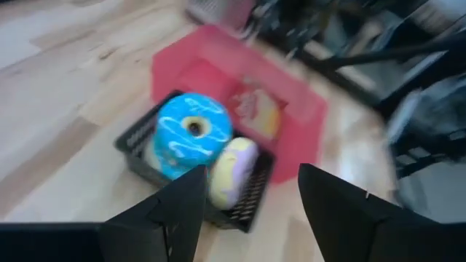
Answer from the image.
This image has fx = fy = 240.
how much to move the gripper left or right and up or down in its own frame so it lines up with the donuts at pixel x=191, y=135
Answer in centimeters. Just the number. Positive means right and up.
-5.5, -2.8
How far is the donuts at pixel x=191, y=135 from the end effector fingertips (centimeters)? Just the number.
14.3
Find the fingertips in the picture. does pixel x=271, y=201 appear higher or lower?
lower
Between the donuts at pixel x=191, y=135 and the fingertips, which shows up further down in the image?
the fingertips
